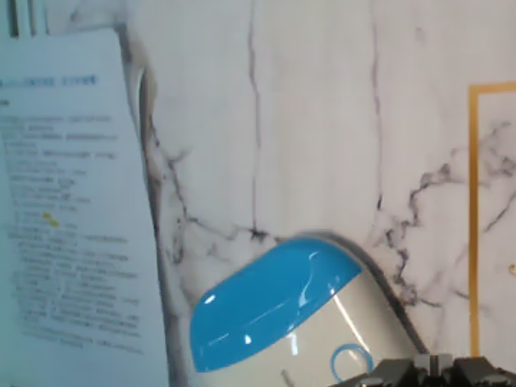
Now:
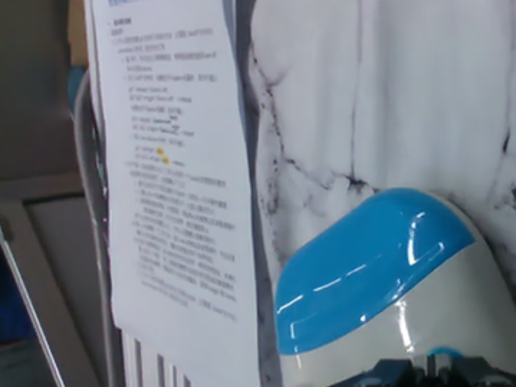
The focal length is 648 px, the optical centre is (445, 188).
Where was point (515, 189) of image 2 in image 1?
[387, 232]
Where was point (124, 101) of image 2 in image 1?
[1, 172]
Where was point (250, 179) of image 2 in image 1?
[155, 235]
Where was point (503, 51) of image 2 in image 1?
[374, 144]
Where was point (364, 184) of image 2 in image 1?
[266, 235]
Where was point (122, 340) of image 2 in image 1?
out of view
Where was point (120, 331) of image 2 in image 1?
out of view
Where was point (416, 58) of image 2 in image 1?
[307, 145]
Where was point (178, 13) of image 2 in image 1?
[69, 99]
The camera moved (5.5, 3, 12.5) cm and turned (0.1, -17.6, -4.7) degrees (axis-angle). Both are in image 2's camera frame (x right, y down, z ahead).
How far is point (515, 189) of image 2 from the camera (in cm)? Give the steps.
In image 1: (387, 232)
Lens distortion: small
Corrected for the turn = (387, 232) rotated by (-0.1, 17.6, 4.7) degrees = (585, 237)
Shift in x = 585 - 515 = 70 px
Pixels from centre = 585 - 445 = 140 px
Depth = (focal length · move right - pixels from centre · move ahead) / shift = (648 · 5.5 - 140 · 12.5) / 70 = (3564 - 1750) / 70 = 1814 / 70 = 25.9 cm
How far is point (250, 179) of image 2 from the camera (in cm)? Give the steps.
In image 1: (155, 235)
Lens distortion: small
Corrected for the turn = (155, 235) rotated by (-0.1, 17.6, 4.7) degrees = (368, 218)
Shift in x = 368 - 250 = 118 px
Pixels from centre = 368 - 445 = -77 px
Depth = (focal length · move right - pixels from centre · move ahead) / shift = (648 · 5.5 - (-77) · 12.5) / 118 = (3564 - (-962.5)) / 118 = 4526.5 / 118 = 38.4 cm
